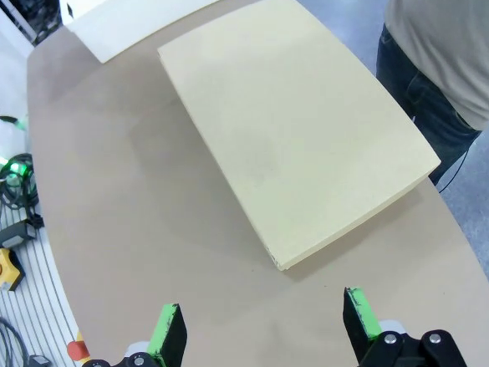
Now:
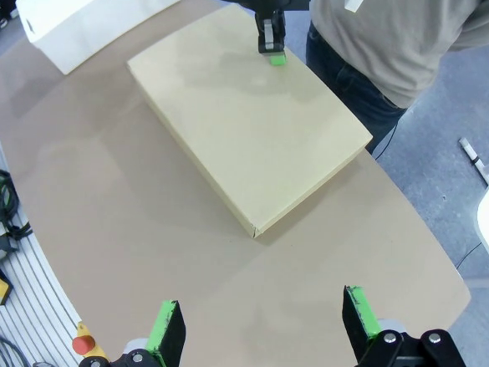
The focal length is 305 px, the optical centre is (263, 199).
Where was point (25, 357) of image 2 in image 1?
[25, 346]
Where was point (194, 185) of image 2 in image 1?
[222, 198]
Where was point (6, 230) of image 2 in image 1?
[27, 216]
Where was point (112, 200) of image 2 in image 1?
[129, 202]
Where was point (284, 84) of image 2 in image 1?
[337, 87]
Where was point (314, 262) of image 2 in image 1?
hidden
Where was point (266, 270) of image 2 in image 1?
[291, 309]
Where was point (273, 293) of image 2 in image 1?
[296, 337]
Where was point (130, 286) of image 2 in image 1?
[134, 301]
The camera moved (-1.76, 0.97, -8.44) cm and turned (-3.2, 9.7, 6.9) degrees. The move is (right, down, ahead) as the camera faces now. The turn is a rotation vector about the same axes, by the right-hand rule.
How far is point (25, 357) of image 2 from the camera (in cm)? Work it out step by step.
Match in image 1: (25, 346)
Lens distortion: too large to triangulate
Estimated depth ≈ 52.5 cm
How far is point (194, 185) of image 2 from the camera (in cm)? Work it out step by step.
Match in image 1: (222, 198)
Lens distortion: small
Without the rotation = (222, 198) rotated by (3.2, -9.7, -6.9) degrees = (167, 189)
Shift in x = 167 − 194 = -27 px
Pixels from centre = 167 − 263 = -96 px
Depth = (focal length × move right − pixels from centre × move ahead) / shift = (305 × (-1.76) − (-96) × (-8.44)) / (-27) = (-536.8 − 810.24) / (-27) = -1347.04 / (-27) = 49.9 cm
